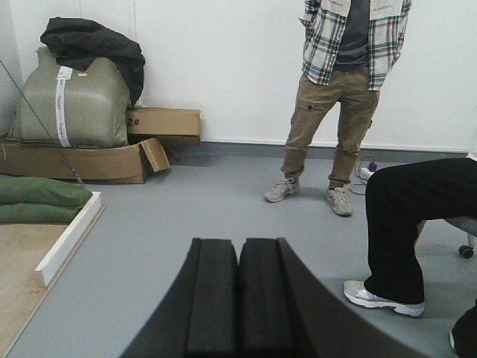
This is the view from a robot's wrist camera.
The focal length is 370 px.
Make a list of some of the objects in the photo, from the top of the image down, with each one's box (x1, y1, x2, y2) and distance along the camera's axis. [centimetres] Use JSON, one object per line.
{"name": "black jacket", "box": [40, 17, 145, 104], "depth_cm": 222.0}
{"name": "green sandbag", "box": [8, 47, 130, 148], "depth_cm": 215.0}
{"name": "cardboard box", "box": [126, 107, 201, 145], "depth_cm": 244.5}
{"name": "cardboard box", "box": [0, 138, 170, 183], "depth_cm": 224.6}
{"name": "green sandbag", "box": [0, 177, 92, 208], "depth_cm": 177.8}
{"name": "wooden platform", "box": [0, 192, 104, 357], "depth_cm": 157.8}
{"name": "green sandbag", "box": [0, 203, 80, 223], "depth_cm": 178.2}

